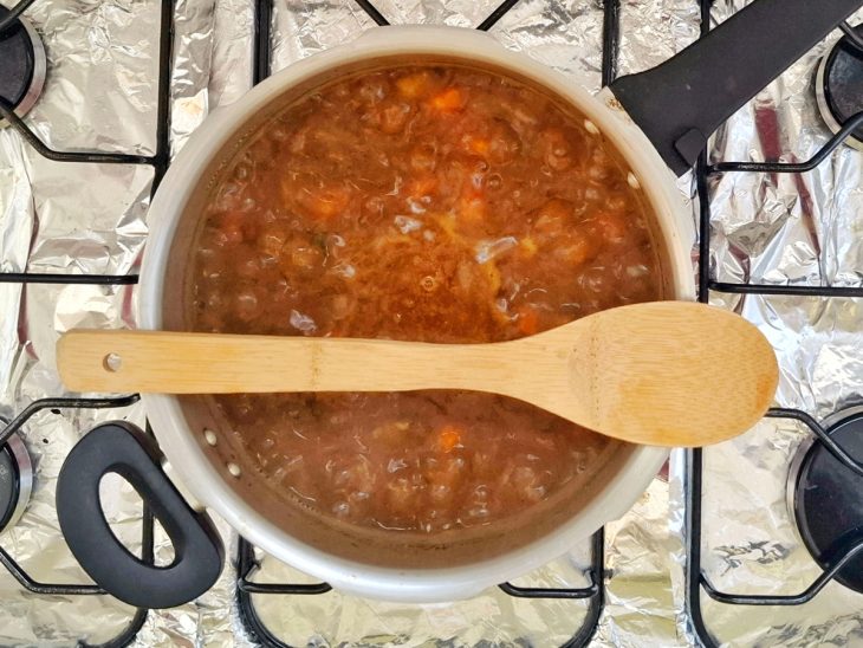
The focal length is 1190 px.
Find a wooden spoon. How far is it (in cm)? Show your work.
Location: (547, 367)
Endpoints: (57, 355), (772, 378)
Apparent size = √((772 - 57)² + (378 - 355)²) = 715 px
Real size ≈ 29.8 cm
Distance = focal length × real size / apparent size = 1190 × 29.8 / 715 = 49.6 cm
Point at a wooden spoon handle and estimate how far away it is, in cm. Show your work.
Location: (270, 362)
Endpoints: (57, 362), (511, 369)
Apparent size = √((511 - 57)² + (369 - 362)²) = 454 px
Real size ≈ 18.8 cm
Distance = focal length × real size / apparent size = 1190 × 18.8 / 454 = 49.3 cm
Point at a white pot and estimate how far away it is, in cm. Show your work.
Location: (222, 480)
Endpoints: (331, 584), (478, 36)
Apparent size = √((478 - 331)² + (584 - 36)²) = 567 px
Real size ≈ 24.5 cm
Distance = focal length × real size / apparent size = 1190 × 24.5 / 567 = 51.4 cm
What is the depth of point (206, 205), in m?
0.54
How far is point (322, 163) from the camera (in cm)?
54.1
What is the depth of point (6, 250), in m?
0.62
